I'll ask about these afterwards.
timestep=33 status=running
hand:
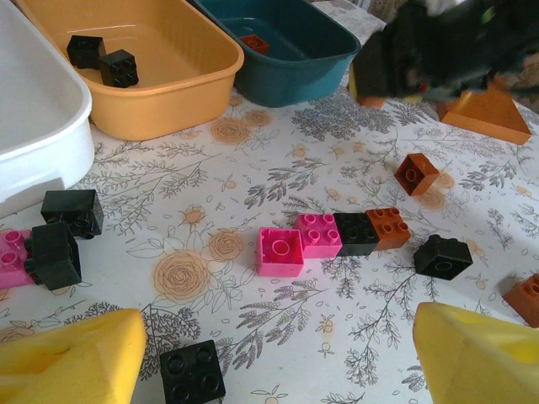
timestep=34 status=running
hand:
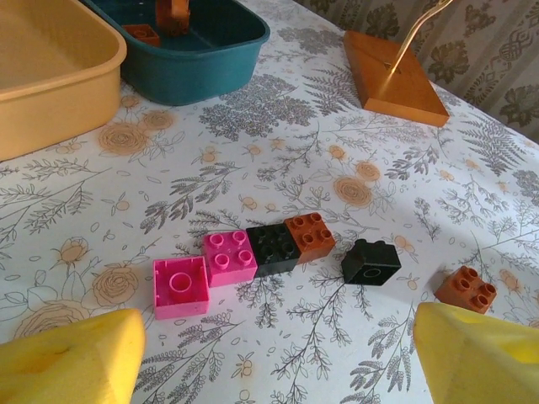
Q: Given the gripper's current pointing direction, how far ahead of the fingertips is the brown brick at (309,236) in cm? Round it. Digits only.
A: 14
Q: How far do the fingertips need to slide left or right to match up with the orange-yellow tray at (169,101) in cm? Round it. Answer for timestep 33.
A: left by 9
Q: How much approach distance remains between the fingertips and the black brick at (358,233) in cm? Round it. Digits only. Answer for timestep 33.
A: 16
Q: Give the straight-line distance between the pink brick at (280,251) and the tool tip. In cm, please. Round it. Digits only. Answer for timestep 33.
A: 15
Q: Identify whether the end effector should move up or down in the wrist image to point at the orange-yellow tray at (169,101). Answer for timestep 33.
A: up
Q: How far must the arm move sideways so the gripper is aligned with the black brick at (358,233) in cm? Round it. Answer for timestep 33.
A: right by 7
